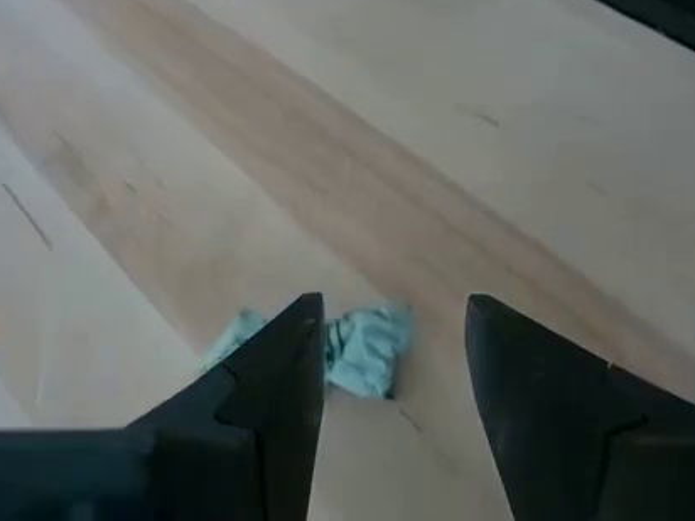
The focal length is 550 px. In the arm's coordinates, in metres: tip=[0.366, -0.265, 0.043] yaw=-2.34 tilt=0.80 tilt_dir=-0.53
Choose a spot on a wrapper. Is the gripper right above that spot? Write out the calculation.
Wrapper: at (346, 351)
Spot straight below the gripper: (410, 337)
Offset right in the picture ≈ -0.015 m
Offset up in the picture ≈ -0.003 m
Picture right, in the arm's axes = (cos(yaw), sin(yaw)) = (cos(-2.34), sin(-2.34)) = (-0.696, -0.718)
Picture up, in the arm's axes = (-sin(yaw), cos(yaw)) = (0.718, -0.696)
Move = offset right × picture right + offset up × picture up = -0.015 × (-0.696, -0.718) + (-0.003) × (0.718, -0.696) = (0.008, 0.013) m
Goal = tip + move = (0.366, -0.265) + (0.008, 0.013) = (0.374, -0.252) m
Distance to move = √(0.008² + 0.013²) = 0.015 m
Lined up (within 0.02 m)? 0.015 < 0.02, so yes
